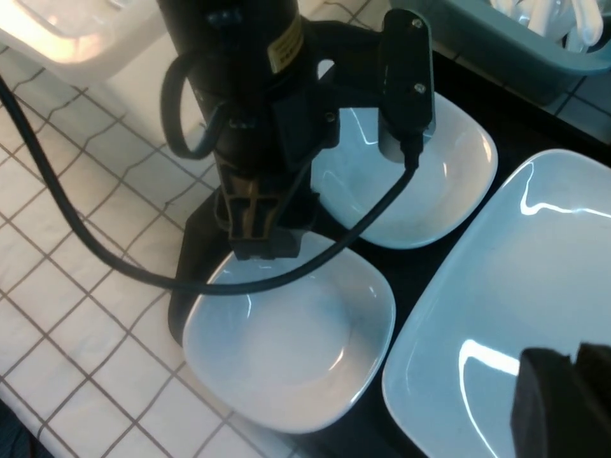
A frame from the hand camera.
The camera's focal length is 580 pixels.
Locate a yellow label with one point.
287,47
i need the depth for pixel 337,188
0.43 m.
